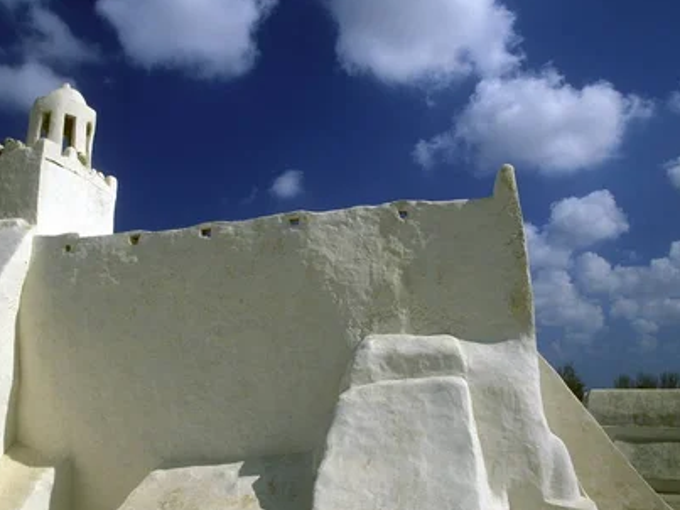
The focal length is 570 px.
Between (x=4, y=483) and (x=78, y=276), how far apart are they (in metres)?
2.72

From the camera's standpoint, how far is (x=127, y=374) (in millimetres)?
7061

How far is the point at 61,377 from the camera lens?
7268 mm

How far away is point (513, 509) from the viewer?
5318 mm

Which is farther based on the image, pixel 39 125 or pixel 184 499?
pixel 39 125

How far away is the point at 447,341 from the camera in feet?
20.1

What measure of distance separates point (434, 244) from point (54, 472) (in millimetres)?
5412

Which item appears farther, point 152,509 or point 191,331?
point 191,331

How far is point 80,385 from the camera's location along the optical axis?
7.18m

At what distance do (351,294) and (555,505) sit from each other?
9.42ft

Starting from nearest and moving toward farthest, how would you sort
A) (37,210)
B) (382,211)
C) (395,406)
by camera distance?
(395,406)
(382,211)
(37,210)

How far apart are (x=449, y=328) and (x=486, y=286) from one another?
609 mm

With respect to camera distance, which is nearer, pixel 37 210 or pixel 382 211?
pixel 382 211

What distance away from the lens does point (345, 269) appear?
670 centimetres

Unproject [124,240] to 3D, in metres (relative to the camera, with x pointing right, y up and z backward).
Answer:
(-2.93, 0.19, -7.52)

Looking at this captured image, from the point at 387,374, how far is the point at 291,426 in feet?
4.48

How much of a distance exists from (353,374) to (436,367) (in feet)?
2.75

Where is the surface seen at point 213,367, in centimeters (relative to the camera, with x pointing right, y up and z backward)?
(-154, -137, -681)

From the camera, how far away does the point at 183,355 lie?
694 cm

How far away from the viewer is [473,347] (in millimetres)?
6220

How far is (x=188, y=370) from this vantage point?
688 centimetres

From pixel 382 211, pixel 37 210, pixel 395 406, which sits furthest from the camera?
pixel 37 210

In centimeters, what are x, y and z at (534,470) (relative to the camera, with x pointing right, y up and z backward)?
(178, -199, -543)
